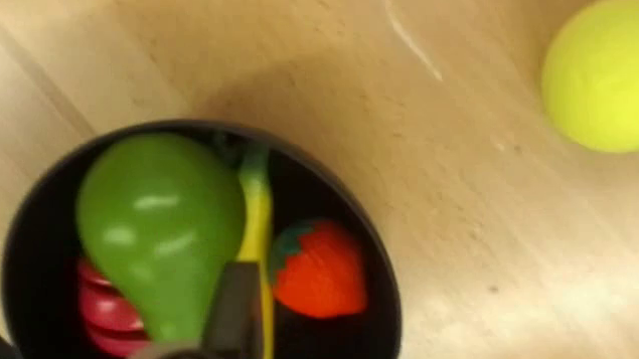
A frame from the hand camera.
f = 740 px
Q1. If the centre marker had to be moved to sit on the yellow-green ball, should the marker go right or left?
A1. Right

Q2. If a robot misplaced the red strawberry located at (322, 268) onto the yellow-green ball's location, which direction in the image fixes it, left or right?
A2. Left

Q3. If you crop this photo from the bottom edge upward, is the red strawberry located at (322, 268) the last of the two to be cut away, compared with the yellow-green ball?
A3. No

